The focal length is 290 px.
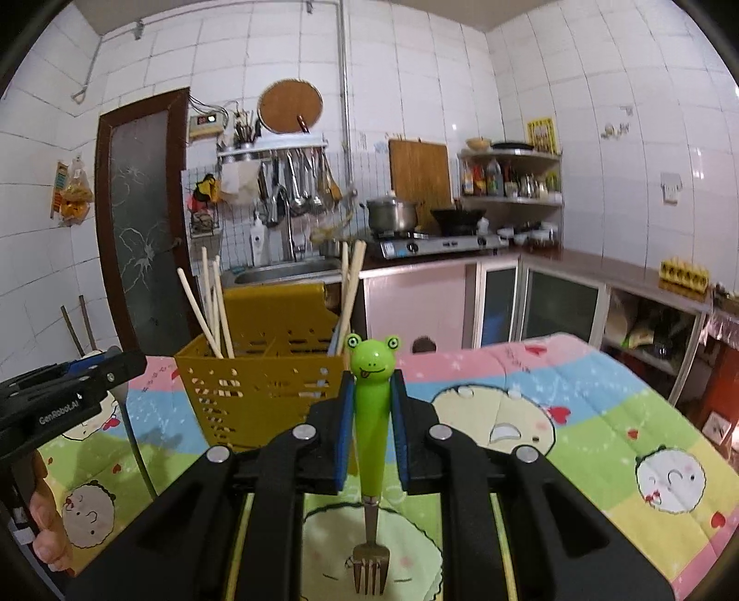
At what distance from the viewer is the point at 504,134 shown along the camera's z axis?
184.0 cm

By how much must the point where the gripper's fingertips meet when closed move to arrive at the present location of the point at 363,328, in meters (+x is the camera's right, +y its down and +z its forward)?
(-0.033, 0.069, 1.096)

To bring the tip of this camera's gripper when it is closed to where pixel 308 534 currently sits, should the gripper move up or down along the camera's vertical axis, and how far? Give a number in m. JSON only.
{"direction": "down", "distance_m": 0.144}

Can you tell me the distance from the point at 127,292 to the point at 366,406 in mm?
1823

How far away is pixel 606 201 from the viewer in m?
1.22

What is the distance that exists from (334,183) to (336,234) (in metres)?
0.29

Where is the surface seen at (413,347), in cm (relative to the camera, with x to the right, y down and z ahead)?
(20.9, 21.7, 136.6)

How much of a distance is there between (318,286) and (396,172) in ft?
5.11

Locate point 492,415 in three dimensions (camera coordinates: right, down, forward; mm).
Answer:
(134, 124, 277)

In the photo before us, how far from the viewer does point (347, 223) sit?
156.4cm

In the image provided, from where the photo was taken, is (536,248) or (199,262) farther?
(536,248)

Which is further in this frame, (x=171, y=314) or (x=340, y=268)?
(x=171, y=314)

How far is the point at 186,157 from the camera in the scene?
3.796 feet

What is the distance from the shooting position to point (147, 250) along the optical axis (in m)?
1.22

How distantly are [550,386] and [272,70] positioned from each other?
1877mm

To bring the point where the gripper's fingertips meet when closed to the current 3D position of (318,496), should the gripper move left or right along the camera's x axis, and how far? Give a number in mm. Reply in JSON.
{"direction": "left", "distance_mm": 47}

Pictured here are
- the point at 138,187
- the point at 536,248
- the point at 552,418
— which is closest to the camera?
the point at 552,418

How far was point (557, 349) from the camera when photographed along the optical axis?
382 millimetres

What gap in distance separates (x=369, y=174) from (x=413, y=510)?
1.66m

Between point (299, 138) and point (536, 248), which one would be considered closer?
point (299, 138)

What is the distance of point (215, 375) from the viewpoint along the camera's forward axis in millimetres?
202

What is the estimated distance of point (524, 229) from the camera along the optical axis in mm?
1781

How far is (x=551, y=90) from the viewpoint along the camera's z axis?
1278mm

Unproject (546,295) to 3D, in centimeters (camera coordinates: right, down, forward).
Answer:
(91.7, -4.0, 128.7)

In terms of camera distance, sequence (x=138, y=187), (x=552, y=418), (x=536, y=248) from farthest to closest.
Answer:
1. (x=536, y=248)
2. (x=138, y=187)
3. (x=552, y=418)

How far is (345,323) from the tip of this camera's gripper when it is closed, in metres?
0.12

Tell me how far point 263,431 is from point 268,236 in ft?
4.51
